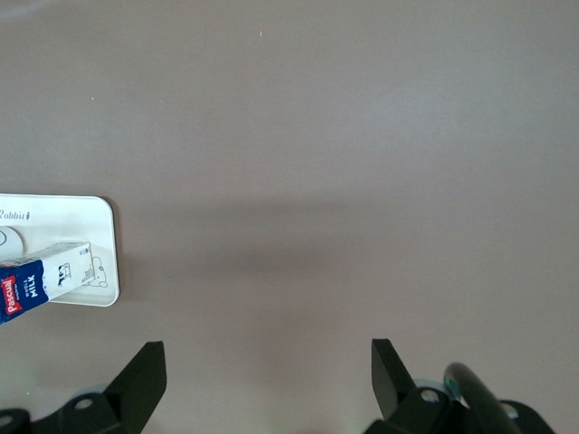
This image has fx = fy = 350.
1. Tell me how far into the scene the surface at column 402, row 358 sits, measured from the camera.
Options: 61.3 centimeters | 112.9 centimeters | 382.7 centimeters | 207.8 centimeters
61.3 centimeters
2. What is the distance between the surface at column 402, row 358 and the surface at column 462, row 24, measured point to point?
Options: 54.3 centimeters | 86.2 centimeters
54.3 centimeters
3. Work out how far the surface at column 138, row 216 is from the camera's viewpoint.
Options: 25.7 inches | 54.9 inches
25.7 inches
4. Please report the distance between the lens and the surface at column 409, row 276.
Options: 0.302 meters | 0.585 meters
0.585 meters
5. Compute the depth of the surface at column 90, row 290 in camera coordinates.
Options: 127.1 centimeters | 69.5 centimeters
69.5 centimeters
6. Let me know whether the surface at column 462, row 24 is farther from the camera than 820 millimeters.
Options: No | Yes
No
